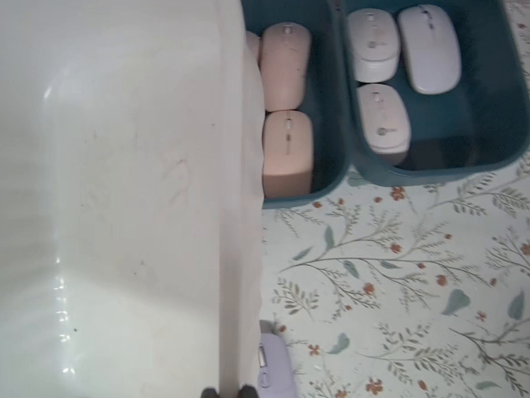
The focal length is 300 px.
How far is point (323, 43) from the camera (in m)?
0.371
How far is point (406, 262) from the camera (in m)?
0.333
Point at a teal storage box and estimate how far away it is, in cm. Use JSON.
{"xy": [471, 126], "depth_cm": 36.1}
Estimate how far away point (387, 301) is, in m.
0.327
